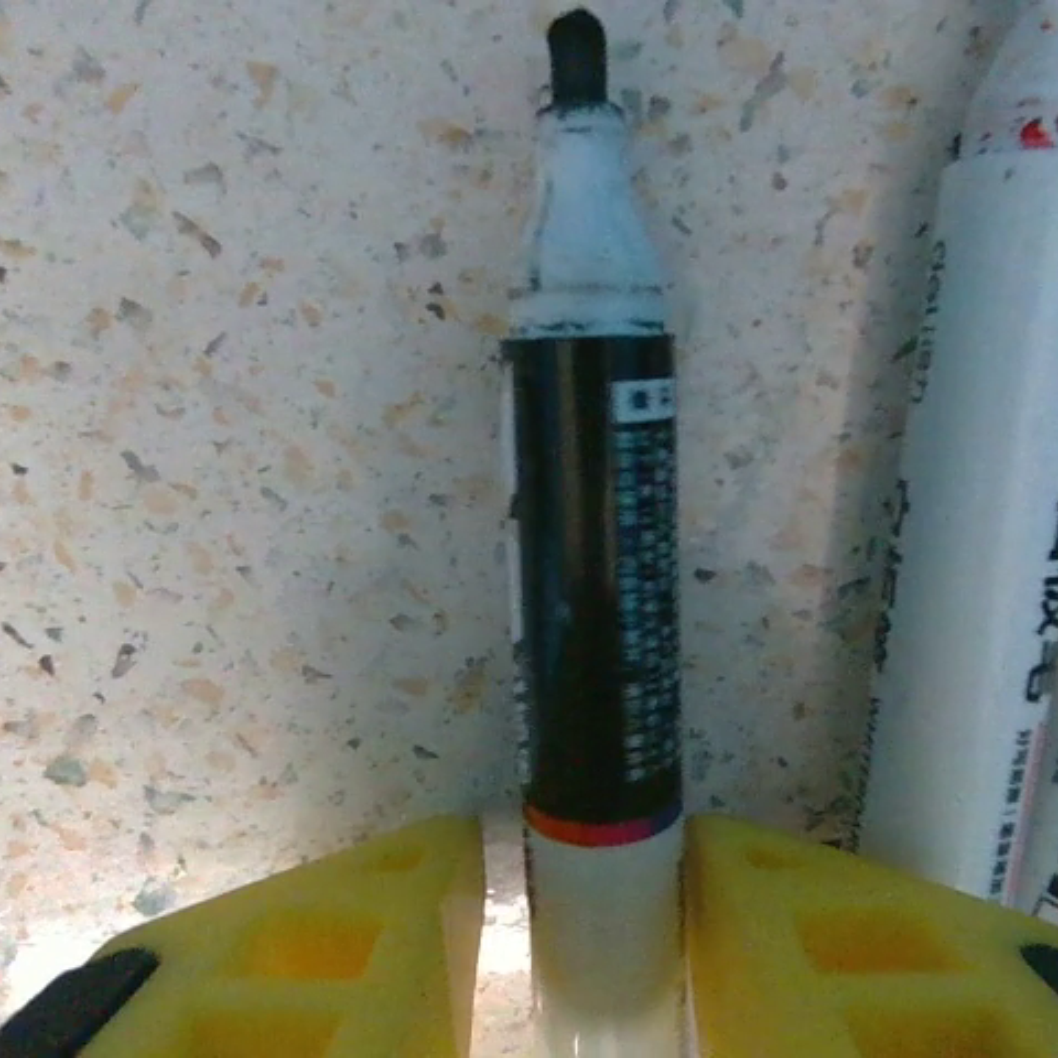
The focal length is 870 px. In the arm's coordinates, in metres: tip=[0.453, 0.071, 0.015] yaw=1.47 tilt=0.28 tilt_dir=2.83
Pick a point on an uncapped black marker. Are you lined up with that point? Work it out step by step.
Uncapped black marker: at (578, 596)
Where the gripper would land: (582, 858)
Offset right in the image: about -0.001 m
Offset up in the image: about 0.034 m
Image right, in the arm's axes = (cos(yaw), sin(yaw)) = (cos(1.47), sin(1.47)) = (0.101, 0.995)
Image up, in the arm's axes = (-sin(yaw), cos(yaw)) = (-0.995, 0.101)
Move = offset right * image right + offset up * image up = -0.001 * (0.101, 0.995) + 0.034 * (-0.995, 0.101) = (-0.034, 0.002) m
Target = tip + move = (0.453, 0.071) + (-0.034, 0.002) = (0.419, 0.073) m
Length of the move = sqrt((-0.034)^2 + 0.002^2) = 0.034 m
Lined up (within 0.02 m)? 0.034 >= 0.02, so no
